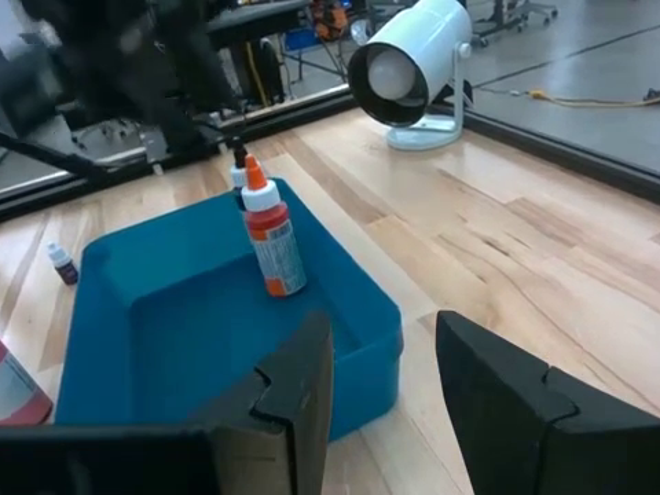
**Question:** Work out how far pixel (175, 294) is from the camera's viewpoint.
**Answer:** 0.424 metres

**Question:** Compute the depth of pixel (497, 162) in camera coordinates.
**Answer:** 0.516 metres

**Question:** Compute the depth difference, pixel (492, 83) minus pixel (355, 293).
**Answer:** 2.945 metres

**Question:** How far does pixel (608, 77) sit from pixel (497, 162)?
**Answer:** 3.194 metres

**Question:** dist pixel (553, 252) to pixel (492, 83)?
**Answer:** 3.292 metres

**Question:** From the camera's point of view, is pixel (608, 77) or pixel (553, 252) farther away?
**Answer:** pixel (608, 77)

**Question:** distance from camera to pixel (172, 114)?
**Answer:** 0.296 metres

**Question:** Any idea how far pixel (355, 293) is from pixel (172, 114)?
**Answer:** 0.170 metres

